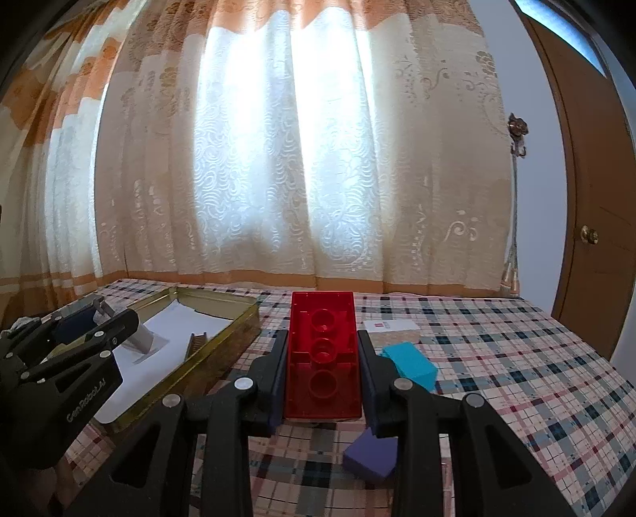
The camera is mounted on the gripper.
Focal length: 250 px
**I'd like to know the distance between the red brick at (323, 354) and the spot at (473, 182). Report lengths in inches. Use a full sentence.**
The Euclidean distance from the red brick at (323, 354) to the spot at (473, 182) measures 20.0 in.

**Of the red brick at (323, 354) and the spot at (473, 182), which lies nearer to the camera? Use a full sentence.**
Between the red brick at (323, 354) and the spot at (473, 182), the one more in the foreground is the red brick at (323, 354).

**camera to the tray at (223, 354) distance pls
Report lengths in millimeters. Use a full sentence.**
In this image, the depth of the tray at (223, 354) is roughly 261 mm.

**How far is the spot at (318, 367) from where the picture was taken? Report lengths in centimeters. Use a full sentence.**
The camera sees the spot at (318, 367) at a depth of 10.0 cm.

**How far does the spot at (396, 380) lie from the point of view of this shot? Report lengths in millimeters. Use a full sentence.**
The spot at (396, 380) is at a depth of 75 mm.

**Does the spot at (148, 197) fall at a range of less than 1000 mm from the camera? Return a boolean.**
true

